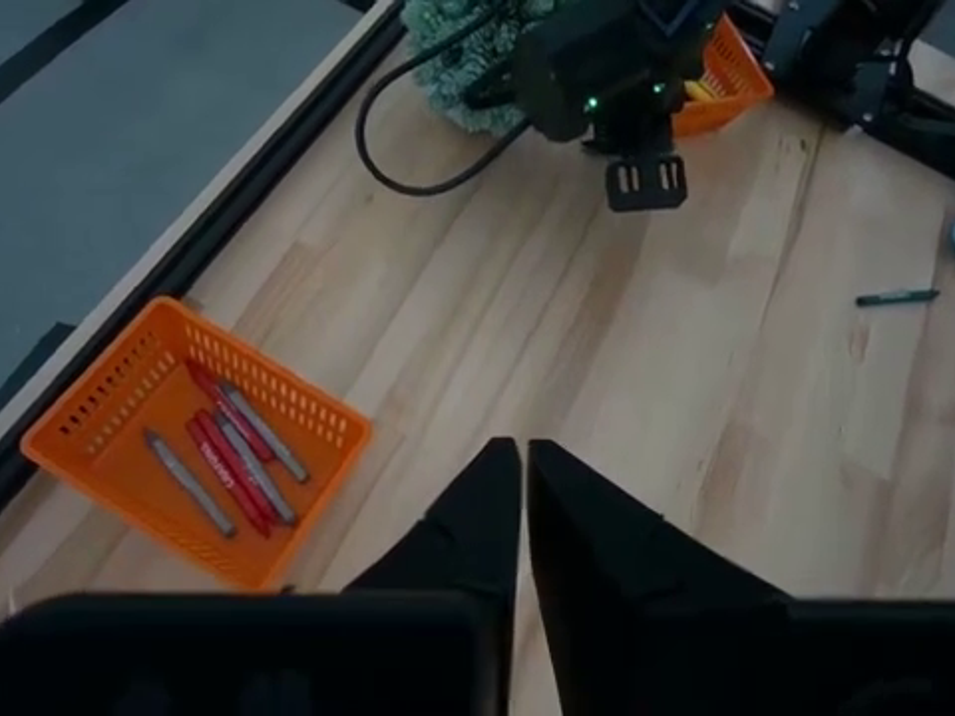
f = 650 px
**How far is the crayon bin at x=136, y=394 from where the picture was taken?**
39.8 cm.

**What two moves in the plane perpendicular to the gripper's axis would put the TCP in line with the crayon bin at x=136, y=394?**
Left: 22.0 cm and down: 9.8 cm.

